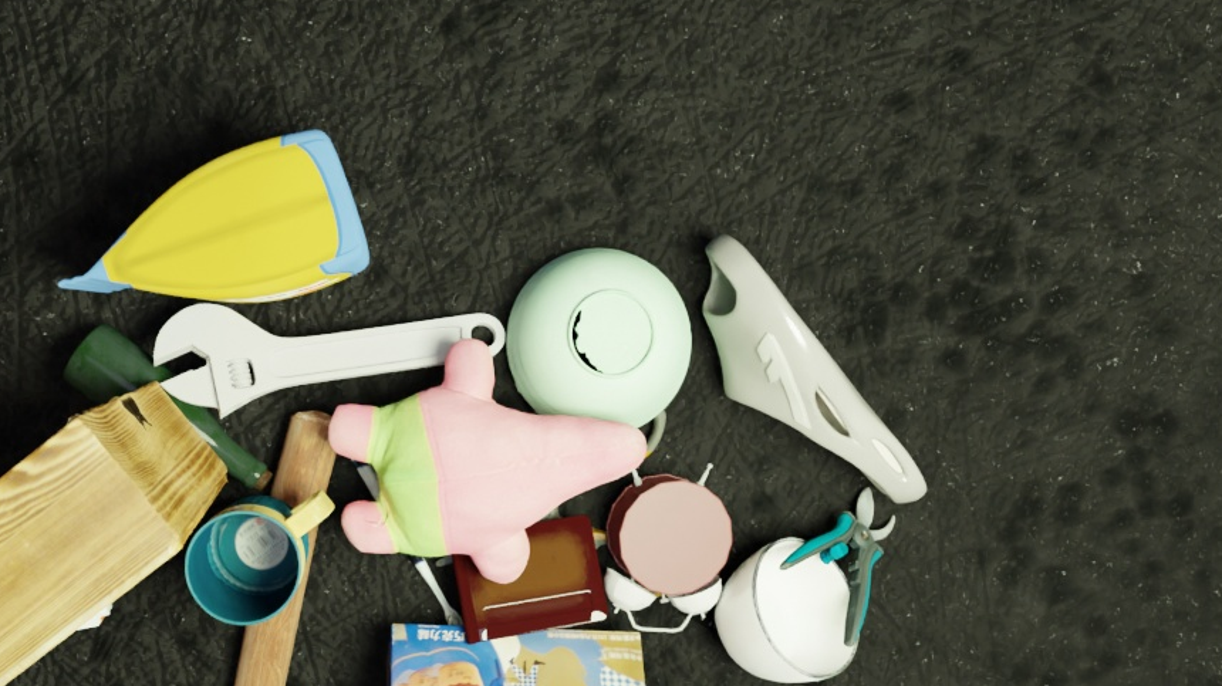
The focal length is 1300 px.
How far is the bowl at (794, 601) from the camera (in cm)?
105.6
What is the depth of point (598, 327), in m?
0.976
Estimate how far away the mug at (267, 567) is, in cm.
97.2
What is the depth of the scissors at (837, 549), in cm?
105.3
